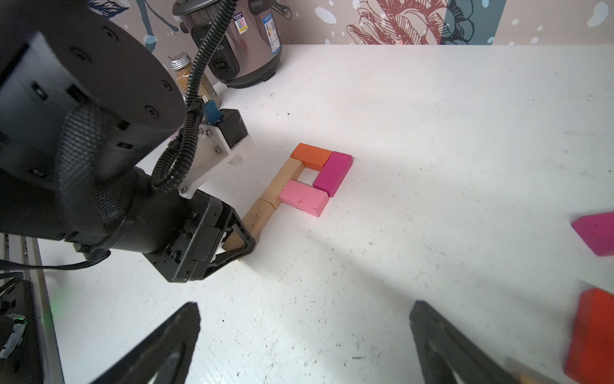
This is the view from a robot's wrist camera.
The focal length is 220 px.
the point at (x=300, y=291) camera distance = 22.3 centimetres
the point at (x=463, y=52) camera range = 38.2 centimetres
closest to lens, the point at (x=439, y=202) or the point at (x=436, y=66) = the point at (x=439, y=202)
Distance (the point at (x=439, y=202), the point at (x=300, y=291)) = 17.6 centimetres
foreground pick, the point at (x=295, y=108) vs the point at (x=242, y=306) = the point at (x=242, y=306)
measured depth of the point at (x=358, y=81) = 42.0 centimetres
